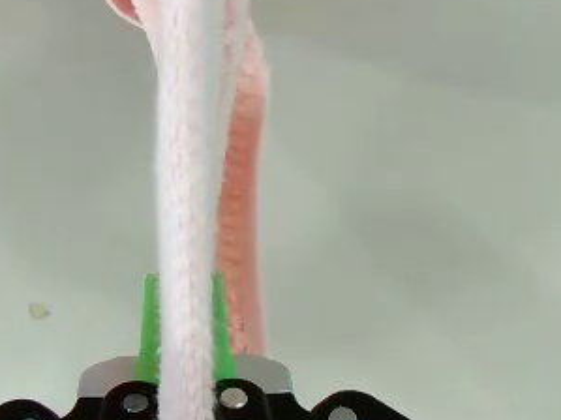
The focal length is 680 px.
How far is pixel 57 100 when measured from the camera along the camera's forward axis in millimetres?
491

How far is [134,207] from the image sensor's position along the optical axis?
0.52 meters

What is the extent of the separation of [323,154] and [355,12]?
0.10 meters

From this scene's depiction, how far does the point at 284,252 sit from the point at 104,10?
224mm

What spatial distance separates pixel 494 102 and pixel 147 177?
10.23 inches

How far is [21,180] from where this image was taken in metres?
0.52

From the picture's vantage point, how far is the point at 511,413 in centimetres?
55.5

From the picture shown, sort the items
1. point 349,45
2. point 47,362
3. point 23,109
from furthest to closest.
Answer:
point 47,362 > point 23,109 > point 349,45

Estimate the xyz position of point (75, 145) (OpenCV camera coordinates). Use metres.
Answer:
(-0.156, -0.048, 0.503)

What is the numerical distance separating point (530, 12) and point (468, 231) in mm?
165

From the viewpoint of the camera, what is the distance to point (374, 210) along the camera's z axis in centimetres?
49.8

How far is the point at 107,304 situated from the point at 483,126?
330 mm

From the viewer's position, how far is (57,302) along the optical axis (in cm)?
56.0

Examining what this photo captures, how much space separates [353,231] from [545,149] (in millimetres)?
153

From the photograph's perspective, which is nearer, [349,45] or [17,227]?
[349,45]

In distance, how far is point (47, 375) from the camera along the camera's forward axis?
0.59 metres

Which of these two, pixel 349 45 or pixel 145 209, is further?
pixel 145 209

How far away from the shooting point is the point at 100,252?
1.758 feet

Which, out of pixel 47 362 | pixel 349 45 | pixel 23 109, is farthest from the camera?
pixel 47 362

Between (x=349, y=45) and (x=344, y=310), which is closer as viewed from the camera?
(x=349, y=45)

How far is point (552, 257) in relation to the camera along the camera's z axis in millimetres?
498

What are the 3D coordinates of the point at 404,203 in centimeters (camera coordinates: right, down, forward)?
(9.1, -0.4, 49.4)

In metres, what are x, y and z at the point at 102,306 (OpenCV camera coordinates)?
(-0.148, 0.083, 0.556)
